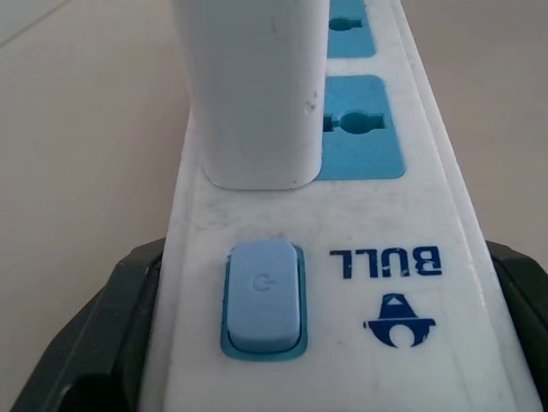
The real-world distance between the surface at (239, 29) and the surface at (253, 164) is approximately 2.4 cm.
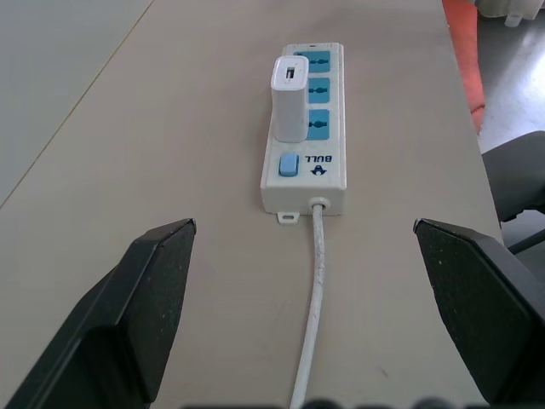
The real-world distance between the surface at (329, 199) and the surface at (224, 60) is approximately 22.6 cm.
